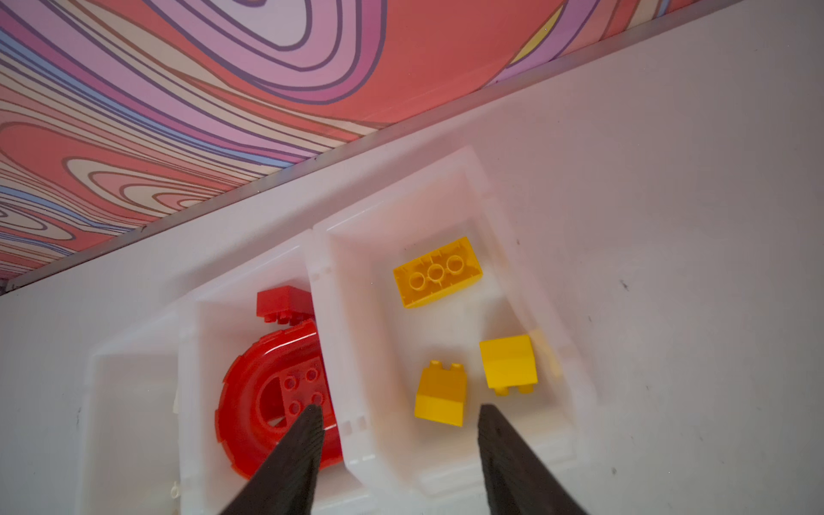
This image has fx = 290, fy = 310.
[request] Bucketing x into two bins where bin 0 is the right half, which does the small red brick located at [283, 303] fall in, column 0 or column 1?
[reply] column 1
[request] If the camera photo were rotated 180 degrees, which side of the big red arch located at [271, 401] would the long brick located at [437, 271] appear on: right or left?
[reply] left
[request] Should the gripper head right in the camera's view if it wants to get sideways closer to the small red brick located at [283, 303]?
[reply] no
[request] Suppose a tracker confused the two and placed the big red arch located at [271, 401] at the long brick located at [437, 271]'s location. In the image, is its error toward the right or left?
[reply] right
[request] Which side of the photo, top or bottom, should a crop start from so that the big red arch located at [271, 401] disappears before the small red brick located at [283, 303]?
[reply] bottom
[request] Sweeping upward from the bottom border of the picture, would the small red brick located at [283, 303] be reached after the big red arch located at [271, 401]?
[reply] yes
